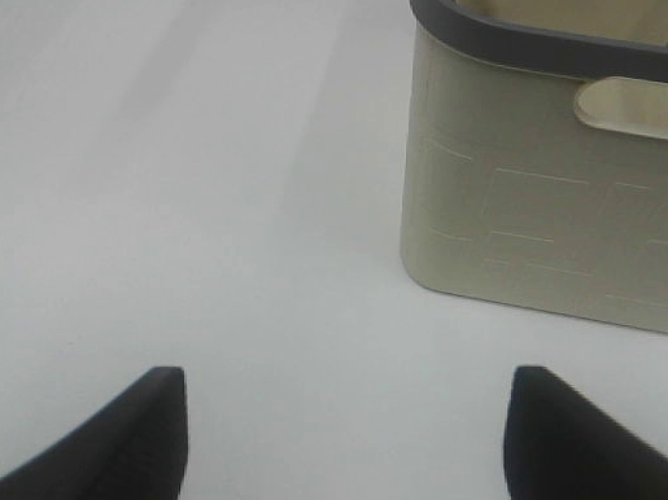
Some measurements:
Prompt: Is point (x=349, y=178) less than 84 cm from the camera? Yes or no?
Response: Yes.

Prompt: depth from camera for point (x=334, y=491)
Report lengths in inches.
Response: Around 13.1 in.

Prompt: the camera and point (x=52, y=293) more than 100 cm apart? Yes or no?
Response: No.

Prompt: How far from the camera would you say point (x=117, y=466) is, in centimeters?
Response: I'd say 8.7 cm.

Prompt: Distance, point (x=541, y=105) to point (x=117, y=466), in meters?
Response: Around 0.233 m.

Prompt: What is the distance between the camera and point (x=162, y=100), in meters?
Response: 0.518 m.

